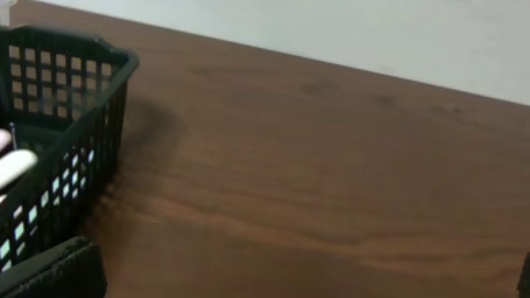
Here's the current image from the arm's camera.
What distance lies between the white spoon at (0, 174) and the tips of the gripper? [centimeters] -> 30.7cm
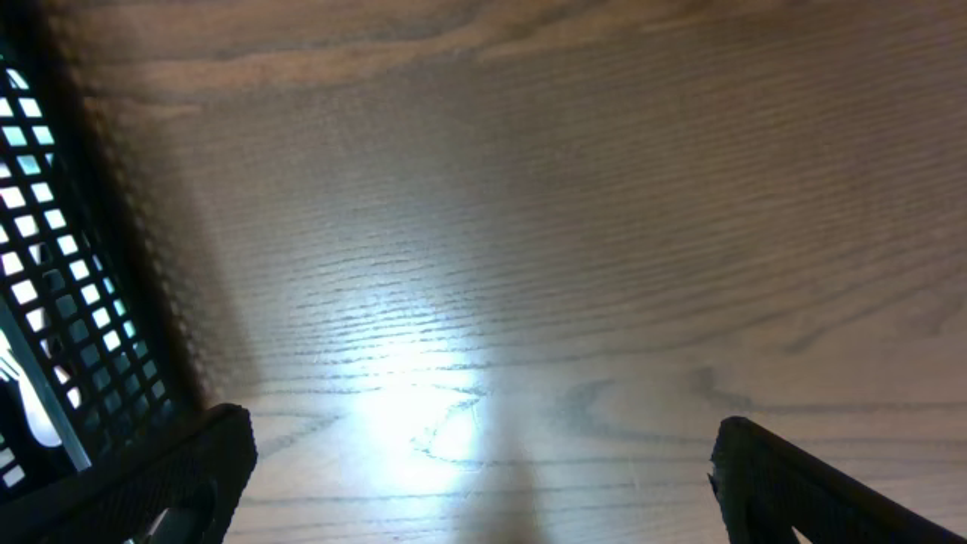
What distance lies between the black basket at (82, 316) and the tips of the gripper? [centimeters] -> 22.2cm
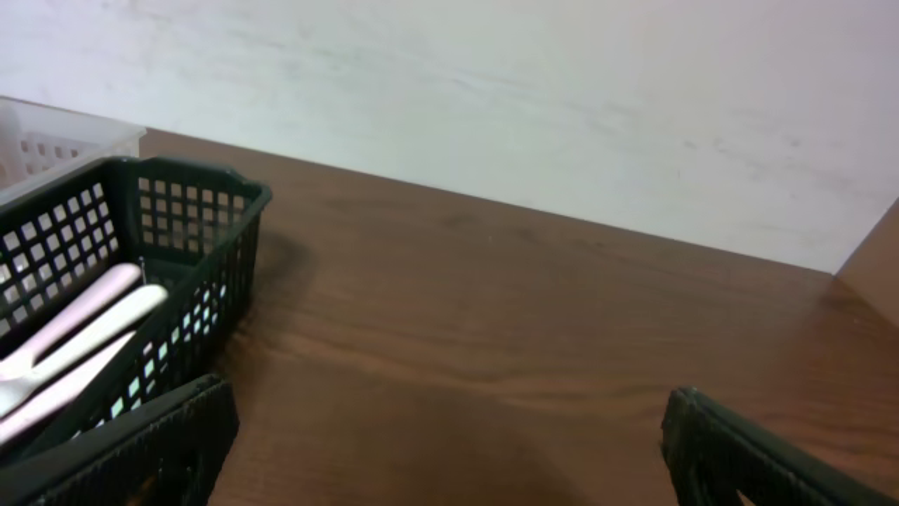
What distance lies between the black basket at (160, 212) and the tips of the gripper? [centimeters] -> 35.1cm
